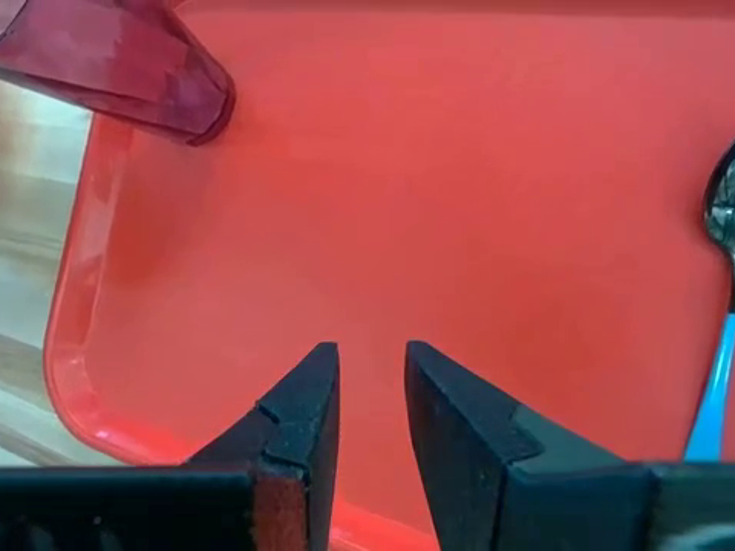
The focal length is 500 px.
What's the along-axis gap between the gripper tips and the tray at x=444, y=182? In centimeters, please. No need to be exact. Something like 20 cm.
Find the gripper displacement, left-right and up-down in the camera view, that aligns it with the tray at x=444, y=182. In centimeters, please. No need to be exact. Go 6 cm right and 0 cm up.
